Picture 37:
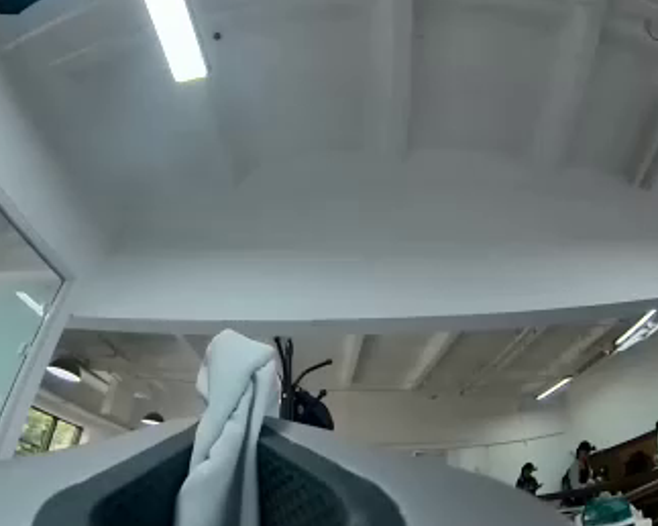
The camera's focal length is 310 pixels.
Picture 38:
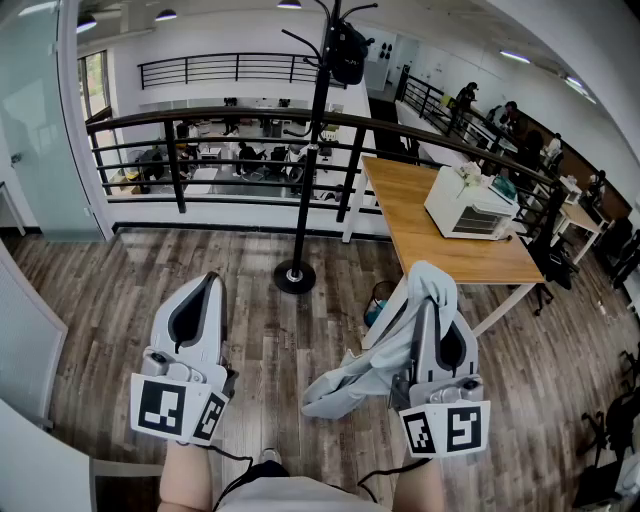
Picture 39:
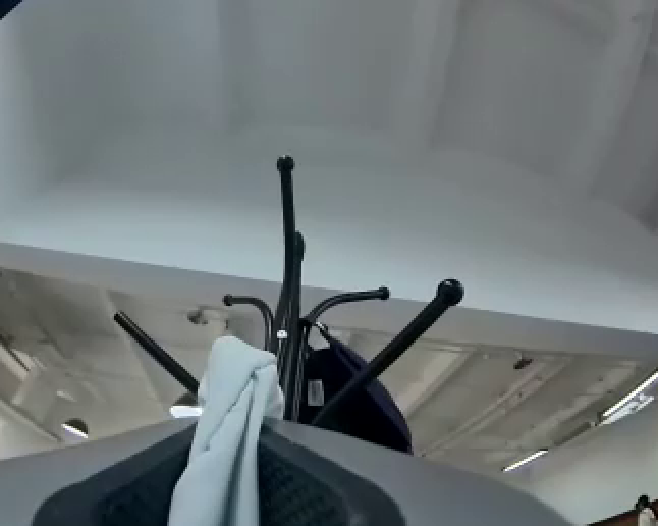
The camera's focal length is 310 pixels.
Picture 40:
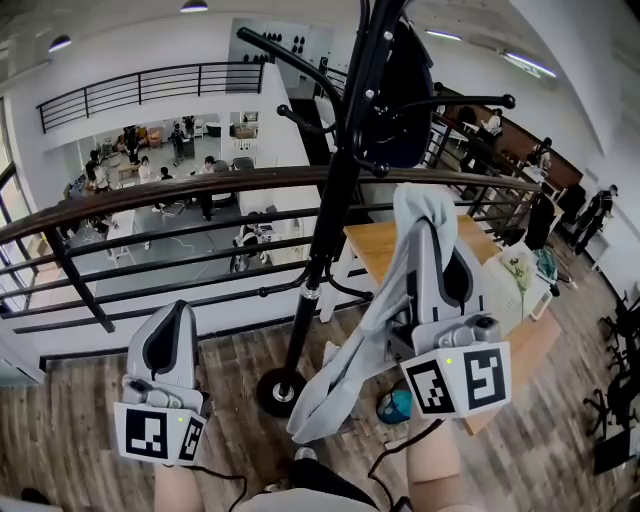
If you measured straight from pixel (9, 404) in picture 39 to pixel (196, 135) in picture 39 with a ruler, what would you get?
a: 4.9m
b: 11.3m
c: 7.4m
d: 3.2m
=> a
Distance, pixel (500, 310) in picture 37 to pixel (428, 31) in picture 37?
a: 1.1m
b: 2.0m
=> b
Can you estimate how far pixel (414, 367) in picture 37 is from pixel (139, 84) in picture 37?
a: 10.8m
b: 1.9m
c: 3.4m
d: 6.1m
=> d
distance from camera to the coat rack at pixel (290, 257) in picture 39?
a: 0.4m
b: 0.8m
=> a
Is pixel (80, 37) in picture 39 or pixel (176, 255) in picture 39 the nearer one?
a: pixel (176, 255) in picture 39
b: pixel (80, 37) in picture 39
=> a
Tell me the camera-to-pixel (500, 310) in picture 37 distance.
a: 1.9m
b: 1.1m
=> a
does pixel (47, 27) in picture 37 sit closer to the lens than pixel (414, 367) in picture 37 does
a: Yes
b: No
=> a
